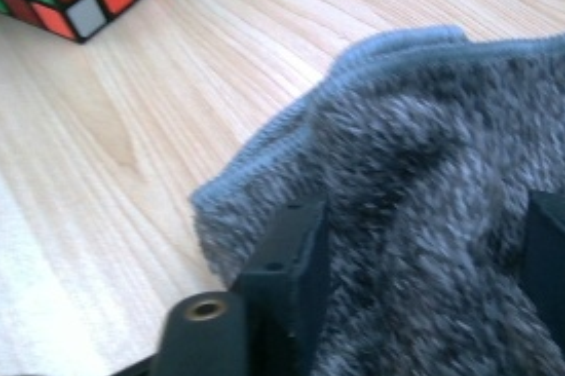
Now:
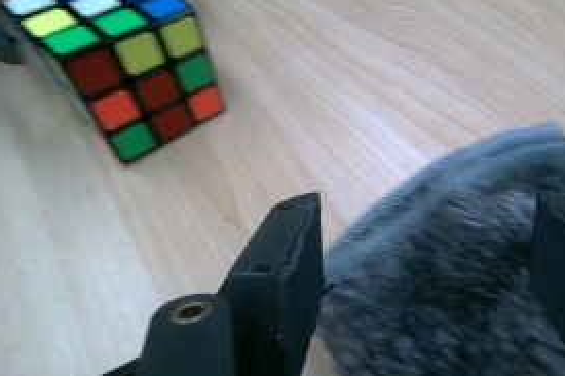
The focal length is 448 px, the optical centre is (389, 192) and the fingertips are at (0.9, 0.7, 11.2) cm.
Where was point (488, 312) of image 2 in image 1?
[384, 231]
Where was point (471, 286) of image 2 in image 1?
[362, 203]
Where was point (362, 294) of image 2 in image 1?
[244, 221]
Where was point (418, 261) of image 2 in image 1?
[305, 182]
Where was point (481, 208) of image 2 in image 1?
[362, 112]
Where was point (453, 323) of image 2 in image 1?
[350, 247]
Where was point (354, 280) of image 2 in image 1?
[234, 205]
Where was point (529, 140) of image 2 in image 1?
[422, 41]
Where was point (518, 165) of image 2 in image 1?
[409, 67]
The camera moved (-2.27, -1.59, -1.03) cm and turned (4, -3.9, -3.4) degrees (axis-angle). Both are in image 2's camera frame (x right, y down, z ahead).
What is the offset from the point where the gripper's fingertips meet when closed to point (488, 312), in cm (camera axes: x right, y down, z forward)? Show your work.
Same point in image 1: (384, 231)
Lens distortion: small
With the camera's turn undone = (384, 231) rotated by (-4, 3.9, 3.4) degrees = (411, 263)
Parallax in x = 411 − 488 = -77 px
Pixels from centre = 411 − 389 = 22 px
Depth = (focal length × move right − pixels from centre × move ahead) ÷ parallax = (448 × (-2.27) − 22 × (-1.03)) ÷ (-77) = (-1016.96 − (-22.66)) ÷ (-77) = -994.3 ÷ (-77) = 12.9 cm
Right of the camera = (x − centre x) × depth ÷ focal length = (488 − 389) × 12.9 ÷ 448 = 2.9 cm
Down from the camera = (y − centre y) × depth ÷ focal length = (312 − 192) × 12.9 ÷ 448 = 3.5 cm
Offset = (right, down, depth) − fingertips = (2.9, 3.5, 12.9) − (0.9, 0.7, 11.2) = (2.0, 2.8, 1.7) cm
Between the fingers? no
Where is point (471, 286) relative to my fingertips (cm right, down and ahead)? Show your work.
Same point in image 1: (362, 203)
Lens distortion: small
With the camera's turn undone = (362, 203) rotated by (-4, 3.9, 3.4) degrees = (391, 234)
Parallax in x = 391 − 471 = -80 px
Pixels from centre = 391 − 389 = 2 px
Depth = (focal length × move right − pixels from centre × move ahead) ÷ parallax = (448 × (-2.27) − 2 × (-1.03)) ÷ (-80) = (-1016.96 − (-2.06)) ÷ (-80) = -1014.9 ÷ (-80) = 12.7 cm
Right of the camera = (x − centre x) × depth ÷ focal length = (471 − 389) × 12.7 ÷ 448 = 2.3 cm
Down from the camera = (y − centre y) × depth ÷ focal length = (286 − 192) × 12.7 ÷ 448 = 2.7 cm
Offset = (right, down, depth) − fingertips = (2.3, 2.7, 12.7) − (0.9, 0.7, 11.2) = (1.4, 2.0, 1.5) cm
Between the fingers? no
